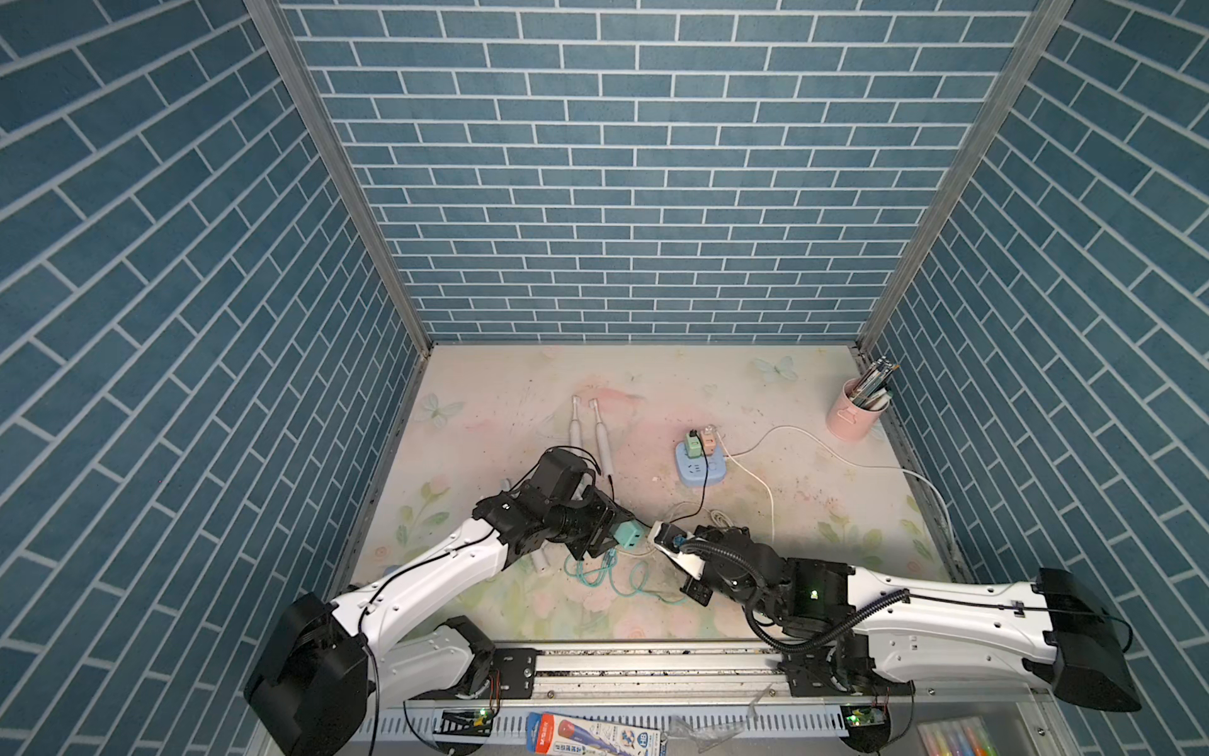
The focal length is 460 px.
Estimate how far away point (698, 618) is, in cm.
81.0
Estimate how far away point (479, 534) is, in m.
0.547
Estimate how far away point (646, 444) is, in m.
1.039
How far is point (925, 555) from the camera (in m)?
0.887
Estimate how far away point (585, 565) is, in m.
0.866
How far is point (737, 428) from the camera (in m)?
1.067
